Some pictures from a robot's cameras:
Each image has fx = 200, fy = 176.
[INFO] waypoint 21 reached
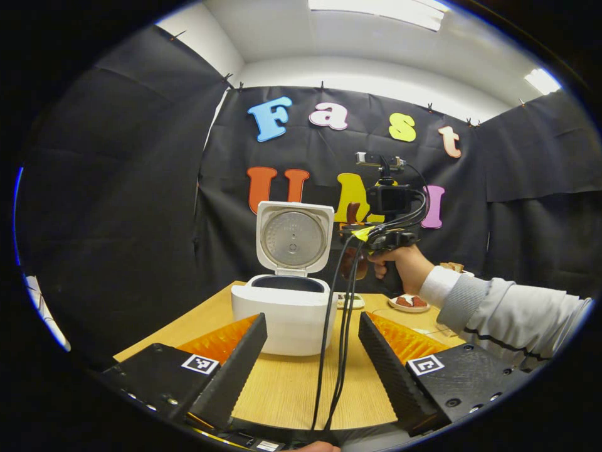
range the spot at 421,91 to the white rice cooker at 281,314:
175.9 centimetres
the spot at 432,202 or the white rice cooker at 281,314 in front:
the white rice cooker at 281,314
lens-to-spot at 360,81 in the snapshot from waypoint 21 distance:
101.6 centimetres
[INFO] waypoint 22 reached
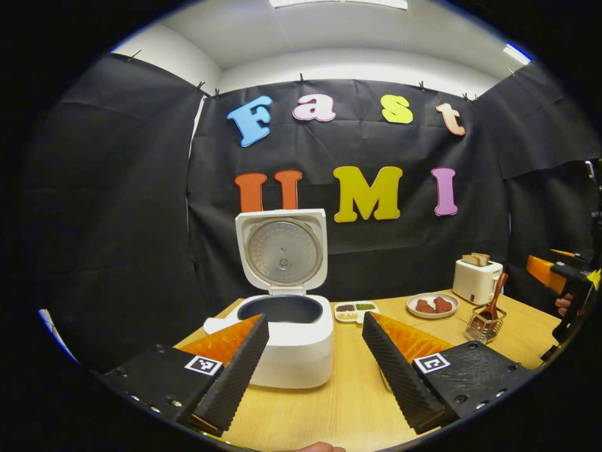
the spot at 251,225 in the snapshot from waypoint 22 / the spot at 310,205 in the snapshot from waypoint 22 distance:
47.1 centimetres
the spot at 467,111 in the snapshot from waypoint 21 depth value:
93.3 centimetres
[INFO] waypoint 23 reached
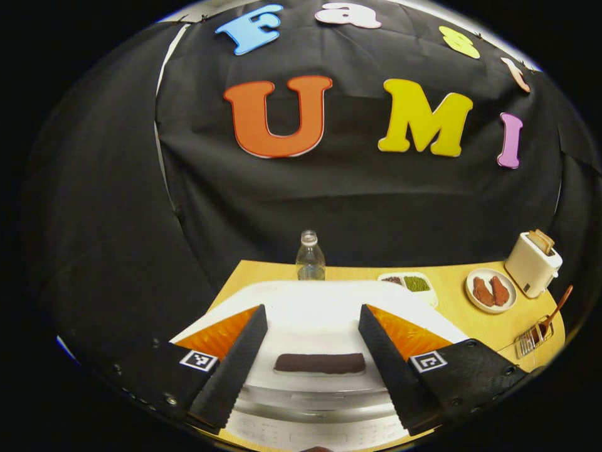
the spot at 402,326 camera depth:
10.5 centimetres
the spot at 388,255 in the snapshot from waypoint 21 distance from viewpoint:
32.1 centimetres
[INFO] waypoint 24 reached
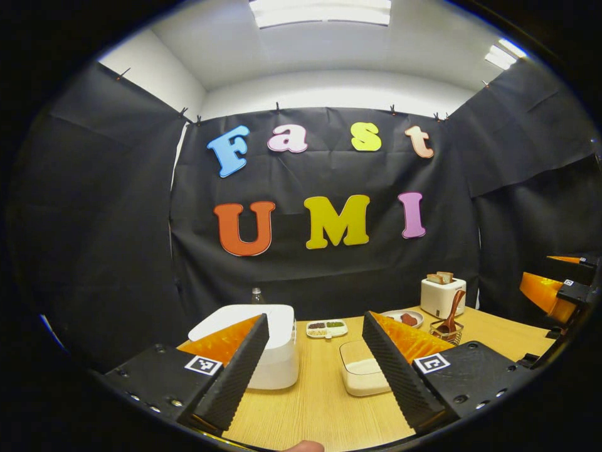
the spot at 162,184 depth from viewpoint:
91.0 centimetres
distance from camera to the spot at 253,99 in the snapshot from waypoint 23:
48.9 centimetres
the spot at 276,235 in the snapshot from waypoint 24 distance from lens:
101.6 centimetres
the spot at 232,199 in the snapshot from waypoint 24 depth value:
103.6 centimetres
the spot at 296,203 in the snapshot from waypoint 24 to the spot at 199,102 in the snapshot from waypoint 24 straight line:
128.2 centimetres
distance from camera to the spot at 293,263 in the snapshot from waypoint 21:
64.2 centimetres
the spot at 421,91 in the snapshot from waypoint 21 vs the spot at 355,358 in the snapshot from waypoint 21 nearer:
the spot at 355,358 in the snapshot from waypoint 21
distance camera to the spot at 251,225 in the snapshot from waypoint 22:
51.1 centimetres
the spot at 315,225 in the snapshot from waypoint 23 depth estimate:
69.6 centimetres
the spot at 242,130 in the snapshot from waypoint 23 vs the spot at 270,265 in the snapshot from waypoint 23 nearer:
the spot at 242,130 in the snapshot from waypoint 23
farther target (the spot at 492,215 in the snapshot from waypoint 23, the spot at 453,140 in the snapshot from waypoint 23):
the spot at 492,215 in the snapshot from waypoint 23
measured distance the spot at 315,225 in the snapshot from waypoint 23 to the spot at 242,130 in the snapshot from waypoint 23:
43.8 centimetres
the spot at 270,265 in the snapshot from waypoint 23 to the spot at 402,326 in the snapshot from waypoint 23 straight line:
57.6 centimetres
